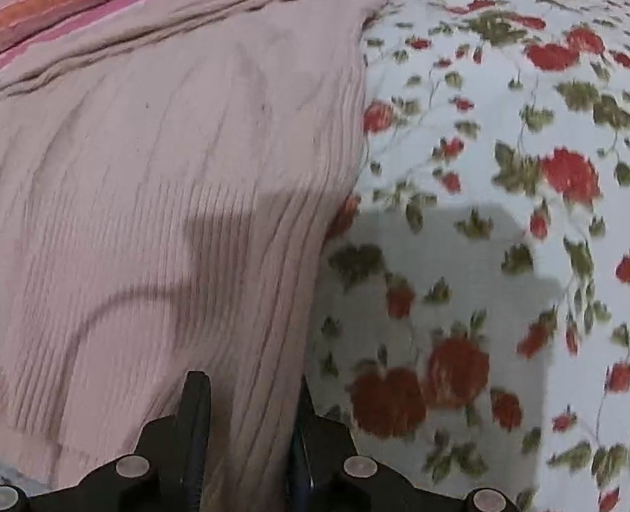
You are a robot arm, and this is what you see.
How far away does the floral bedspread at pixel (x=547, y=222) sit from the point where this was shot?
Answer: 11.4 centimetres
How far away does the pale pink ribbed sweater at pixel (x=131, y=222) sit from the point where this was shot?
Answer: 15.0 centimetres
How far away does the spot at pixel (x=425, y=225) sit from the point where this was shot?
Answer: 12.3 centimetres
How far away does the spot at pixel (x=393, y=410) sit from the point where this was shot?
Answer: 11.2 centimetres
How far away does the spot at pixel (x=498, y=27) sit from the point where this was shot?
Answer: 16.3 centimetres
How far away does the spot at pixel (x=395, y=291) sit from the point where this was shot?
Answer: 12.1 centimetres
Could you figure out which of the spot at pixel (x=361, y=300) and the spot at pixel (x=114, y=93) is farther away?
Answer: The spot at pixel (x=114, y=93)
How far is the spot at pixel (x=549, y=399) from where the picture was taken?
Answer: 9.9 centimetres
